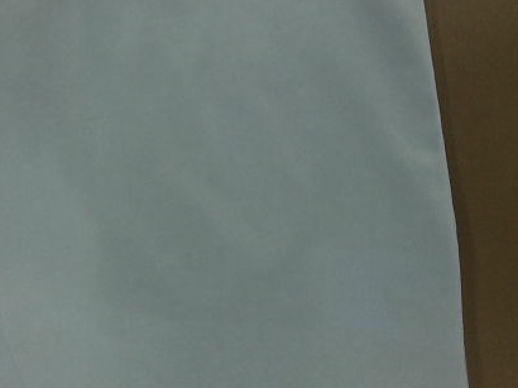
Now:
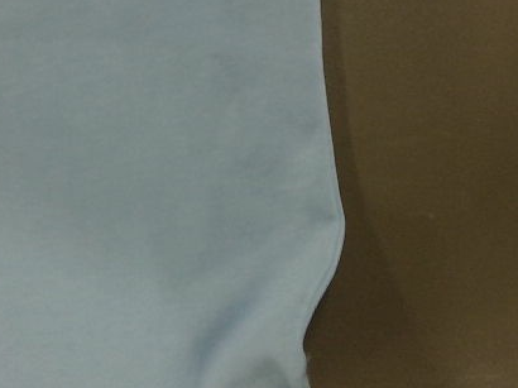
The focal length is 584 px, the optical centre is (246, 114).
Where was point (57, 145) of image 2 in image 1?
out of view
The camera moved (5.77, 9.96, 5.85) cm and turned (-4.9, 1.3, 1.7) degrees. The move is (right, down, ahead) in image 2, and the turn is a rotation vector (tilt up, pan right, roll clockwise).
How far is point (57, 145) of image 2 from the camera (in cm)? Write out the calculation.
Same point in image 1: out of view, so can't triangulate
Estimated depth ≈ 18.6 cm
